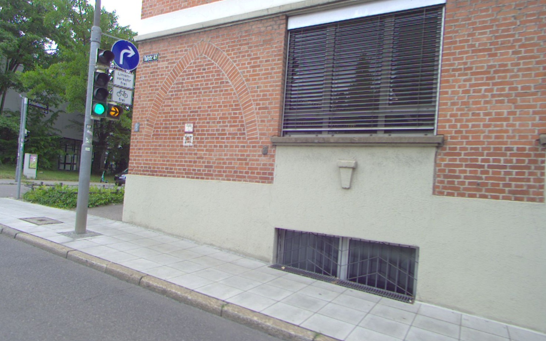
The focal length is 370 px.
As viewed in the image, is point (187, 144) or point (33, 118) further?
point (33, 118)

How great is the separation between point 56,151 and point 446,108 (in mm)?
37673

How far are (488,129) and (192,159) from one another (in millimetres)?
5207

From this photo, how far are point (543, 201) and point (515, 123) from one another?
1032mm

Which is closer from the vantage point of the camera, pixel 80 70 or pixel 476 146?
pixel 476 146

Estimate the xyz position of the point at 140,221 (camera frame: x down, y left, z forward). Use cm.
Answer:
(112, 300, 808)

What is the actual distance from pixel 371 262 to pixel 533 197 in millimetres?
2301

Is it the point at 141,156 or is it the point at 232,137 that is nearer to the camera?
the point at 232,137

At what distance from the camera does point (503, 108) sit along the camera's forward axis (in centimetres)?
507

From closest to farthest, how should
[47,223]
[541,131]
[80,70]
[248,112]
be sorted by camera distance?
[541,131] < [248,112] < [47,223] < [80,70]

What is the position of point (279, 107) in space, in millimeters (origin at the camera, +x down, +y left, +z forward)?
(-1087, -114, 6681)

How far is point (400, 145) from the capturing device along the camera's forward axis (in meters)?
5.56

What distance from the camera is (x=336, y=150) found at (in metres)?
6.08

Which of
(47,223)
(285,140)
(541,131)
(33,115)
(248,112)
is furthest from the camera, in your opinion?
(33,115)

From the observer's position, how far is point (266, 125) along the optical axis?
677cm

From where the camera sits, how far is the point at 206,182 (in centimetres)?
731

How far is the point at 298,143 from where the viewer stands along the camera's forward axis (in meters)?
6.35

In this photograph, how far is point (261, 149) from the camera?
680 centimetres

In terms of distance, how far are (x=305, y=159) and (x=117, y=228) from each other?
174 inches

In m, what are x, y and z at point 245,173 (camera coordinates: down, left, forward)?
(0.06, 0.54, 6.91)

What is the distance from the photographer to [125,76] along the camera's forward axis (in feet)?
24.3

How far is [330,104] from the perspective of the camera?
254 inches

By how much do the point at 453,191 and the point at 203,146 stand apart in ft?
15.0
